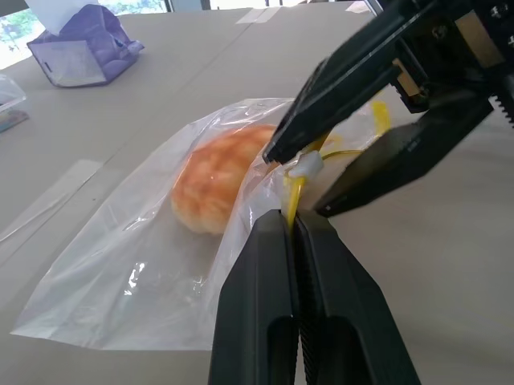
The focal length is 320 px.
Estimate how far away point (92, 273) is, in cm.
18.7
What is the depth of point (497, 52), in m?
0.095
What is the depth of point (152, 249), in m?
0.194
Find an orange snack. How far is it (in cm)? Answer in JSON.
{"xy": [204, 192], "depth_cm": 17.6}
